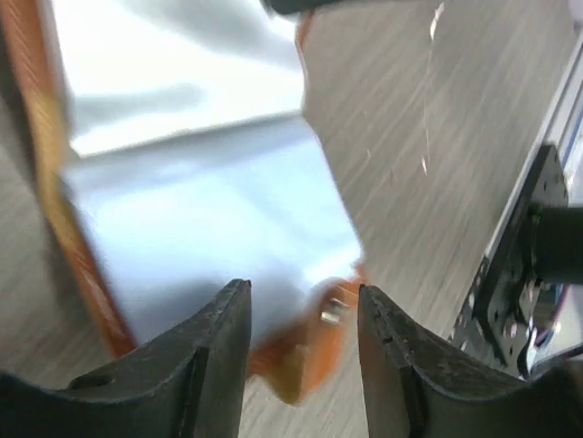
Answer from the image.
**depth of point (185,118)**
About 151 millimetres.

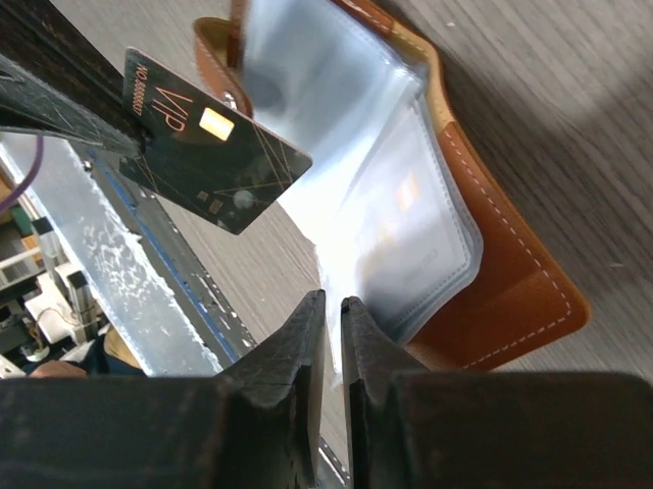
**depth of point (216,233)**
About 300 millimetres.

